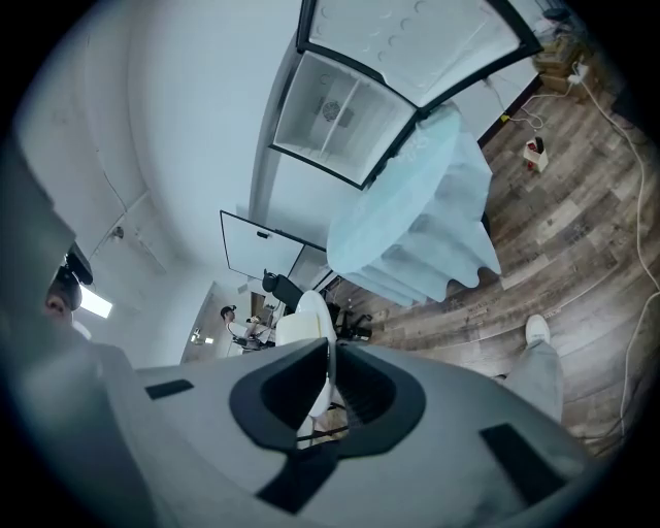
How far into the scene is the surface at column 310, row 217, counting from the camera? Round it. Answer: roughly 1.5m
How far is the surface at column 287, row 229 from me, looking through this camera? Round it. Answer: roughly 1.7m
Find the real distance, not the image one, between the surface at column 231, row 228 and the surface at column 252, row 237. Round it. Answer: roughly 0.2m
Please report the distance between the lens and the surface at column 385, row 132. Round it. Answer: roughly 0.5m
What's the spatial distance between the surface at column 287, row 229 and the surface at column 310, row 217? Round it. Answer: roughly 0.3m
Between the surface at column 300, row 174 and the surface at column 385, row 132, how far is it? Round it. Answer: roughly 0.8m
